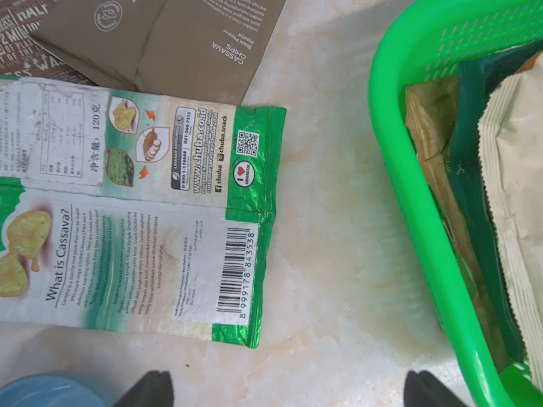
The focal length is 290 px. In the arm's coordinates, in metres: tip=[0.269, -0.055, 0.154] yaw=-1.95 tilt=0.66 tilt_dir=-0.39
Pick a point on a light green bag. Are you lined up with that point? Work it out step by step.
Light green bag: pixel (79, 208)
Going straight down, the gripper lands at: (277, 314)
Gap right in the picture ~ -0.161 m
Gap up in the picture ~ 0.079 m
Picture right, in the arm's axes = (cos(yaw), sin(yaw)) = (cos(-1.95), sin(-1.95)) = (-0.370, -0.929)
Picture up, in the arm's axes = (-sin(yaw), cos(yaw)) = (0.929, -0.370)
Move = gap right * picture right + gap up * picture up = -0.161 * (-0.370, -0.929) + 0.079 * (0.929, -0.370) = (0.133, 0.120) m
Goal = tip + move = (0.269, -0.055) + (0.133, 0.120) = (0.402, 0.065) m
Distance to move = sqrt(0.133**2 + 0.120**2) = 0.179 m
Lined up (within 0.02 m)? 0.179 >= 0.02, so no
